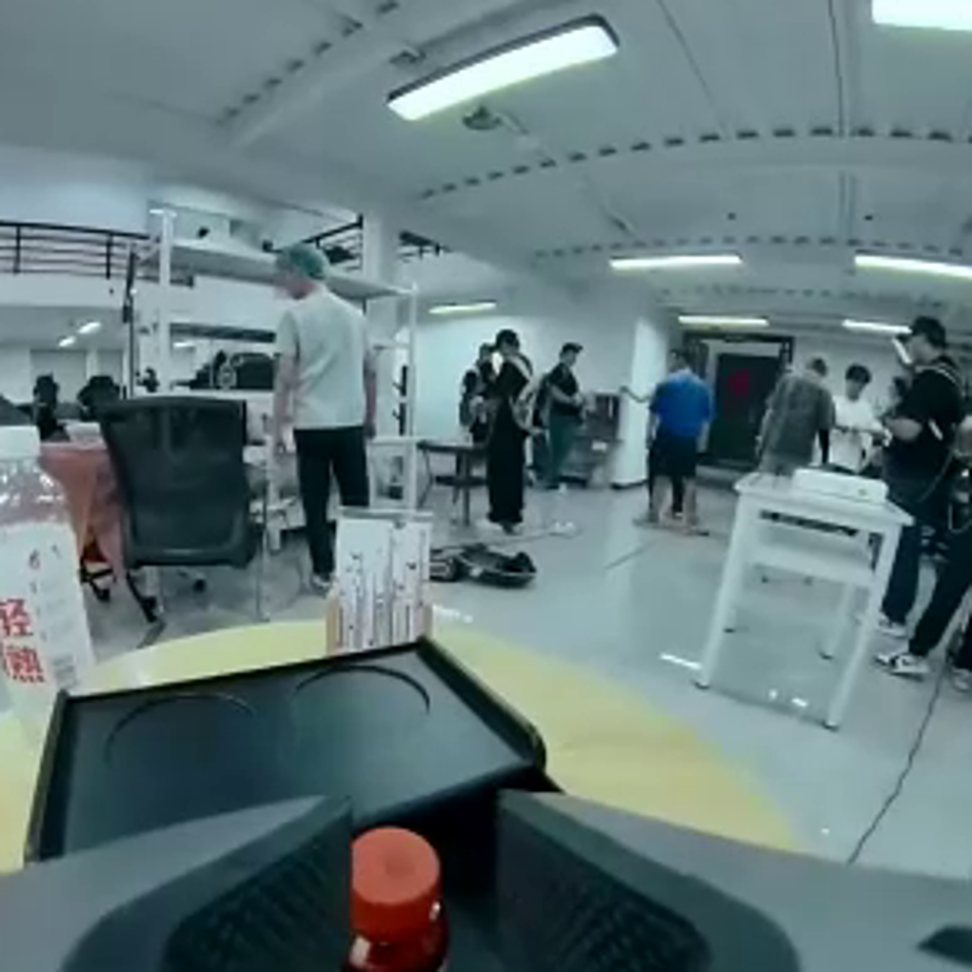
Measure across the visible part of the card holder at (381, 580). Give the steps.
Actual span ≈ 8.8 cm
Edge pixels: (334, 582), (427, 582)
Apparent span = 427 - 334 = 93 px
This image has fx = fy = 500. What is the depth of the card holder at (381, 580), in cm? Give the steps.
Distance = focal length × actual span / apparent span = 500 × 8.8 / 93 = 47.3 cm
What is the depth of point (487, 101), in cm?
238.3
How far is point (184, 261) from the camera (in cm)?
248.3
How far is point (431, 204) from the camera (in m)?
3.901
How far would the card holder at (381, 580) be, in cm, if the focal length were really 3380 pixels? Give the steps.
Distance = focal length × actual span / apparent span = 3380 × 8.8 / 93 = 319.8 cm
